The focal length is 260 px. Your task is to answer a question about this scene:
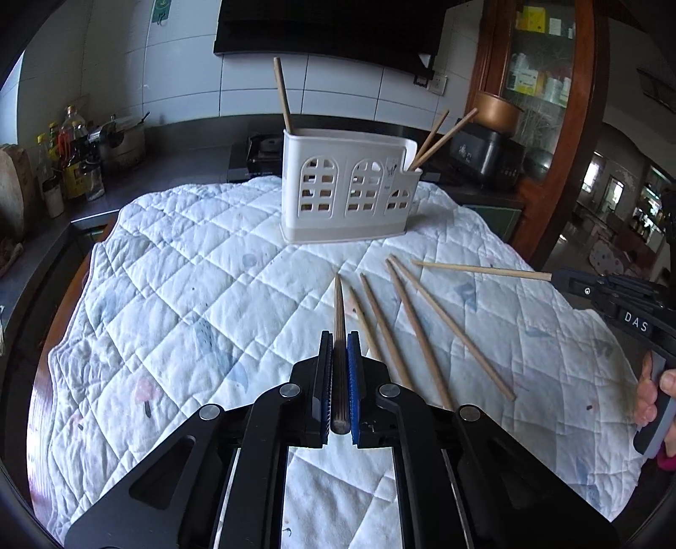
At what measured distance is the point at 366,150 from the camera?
28.7 cm

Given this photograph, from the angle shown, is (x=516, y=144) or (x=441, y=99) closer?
(x=516, y=144)

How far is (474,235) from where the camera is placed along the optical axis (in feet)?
1.472

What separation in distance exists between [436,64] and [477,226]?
1004 millimetres

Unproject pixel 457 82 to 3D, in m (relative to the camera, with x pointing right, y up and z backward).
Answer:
(0.594, 0.973, -0.965)

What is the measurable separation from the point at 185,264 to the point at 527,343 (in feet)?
1.430

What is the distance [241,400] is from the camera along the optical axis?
0.174m

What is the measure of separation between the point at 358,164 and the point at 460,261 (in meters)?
0.211

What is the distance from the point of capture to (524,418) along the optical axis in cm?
17.6

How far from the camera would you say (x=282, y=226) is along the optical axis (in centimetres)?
35.7

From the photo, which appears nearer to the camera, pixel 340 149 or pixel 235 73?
pixel 340 149

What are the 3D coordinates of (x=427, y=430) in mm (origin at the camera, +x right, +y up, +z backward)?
(22, -39, -54)

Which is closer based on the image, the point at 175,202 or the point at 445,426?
the point at 445,426

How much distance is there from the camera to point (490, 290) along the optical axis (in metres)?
0.325

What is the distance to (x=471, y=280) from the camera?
0.339m

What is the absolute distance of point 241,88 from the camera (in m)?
0.755

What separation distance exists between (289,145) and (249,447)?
0.950ft
